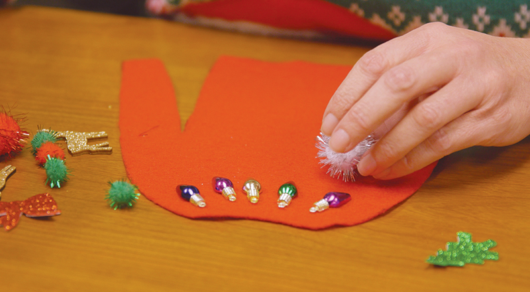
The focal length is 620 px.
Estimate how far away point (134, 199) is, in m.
0.338
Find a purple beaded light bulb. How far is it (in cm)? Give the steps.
Pixel: (330, 201)
Endpoints: (309, 209), (349, 194)
Apparent span = sqrt((349 - 309)**2 + (209 - 194)**2) = 43 px
Physical span ~ 2.3 cm
Distance from the camera = focal length * physical span / apparent span = 620 * 2.3 / 43 = 33.2 cm
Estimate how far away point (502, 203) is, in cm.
35.1
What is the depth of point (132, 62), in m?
0.477
